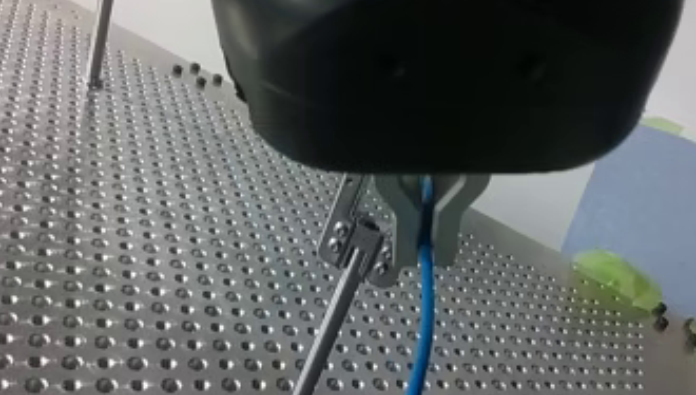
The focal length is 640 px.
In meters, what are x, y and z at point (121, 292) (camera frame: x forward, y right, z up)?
(0.347, -0.121, -0.051)

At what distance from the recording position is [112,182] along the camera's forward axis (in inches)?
17.43

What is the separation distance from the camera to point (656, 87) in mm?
1142

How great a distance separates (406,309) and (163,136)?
252 millimetres

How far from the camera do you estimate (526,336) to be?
448mm

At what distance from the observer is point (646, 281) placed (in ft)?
1.83

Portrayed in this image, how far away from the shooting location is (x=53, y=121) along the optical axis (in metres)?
0.49

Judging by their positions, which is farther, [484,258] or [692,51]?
[692,51]

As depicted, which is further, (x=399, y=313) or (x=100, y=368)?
(x=399, y=313)

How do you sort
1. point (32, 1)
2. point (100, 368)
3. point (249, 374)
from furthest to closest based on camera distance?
point (32, 1) > point (249, 374) > point (100, 368)

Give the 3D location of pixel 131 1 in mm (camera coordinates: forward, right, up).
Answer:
(1291, -419, 380)

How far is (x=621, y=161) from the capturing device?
880 mm

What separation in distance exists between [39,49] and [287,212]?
29.8 centimetres

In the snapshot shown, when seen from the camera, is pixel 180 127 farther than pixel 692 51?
No

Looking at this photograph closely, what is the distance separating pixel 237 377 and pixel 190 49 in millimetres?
1045

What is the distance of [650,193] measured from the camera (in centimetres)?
83.1

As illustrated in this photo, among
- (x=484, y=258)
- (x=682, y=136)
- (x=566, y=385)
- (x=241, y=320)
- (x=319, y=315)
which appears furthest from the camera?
(x=682, y=136)

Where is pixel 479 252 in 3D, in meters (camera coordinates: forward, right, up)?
(0.548, 0.114, -0.047)

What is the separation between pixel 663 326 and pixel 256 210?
0.36m

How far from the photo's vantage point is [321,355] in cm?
25.8

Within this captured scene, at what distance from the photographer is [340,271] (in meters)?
0.44

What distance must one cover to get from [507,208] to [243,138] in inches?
23.87

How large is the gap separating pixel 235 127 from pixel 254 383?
0.33 meters
